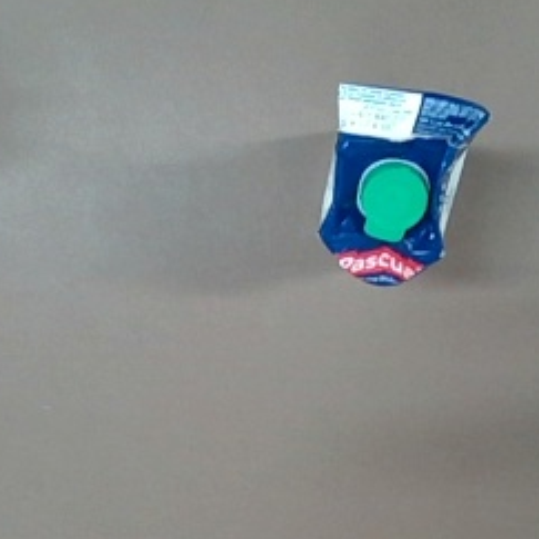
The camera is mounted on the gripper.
### Would a 0.78 inches slot accommodate the green cap widthwise? Answer yes or no.
no

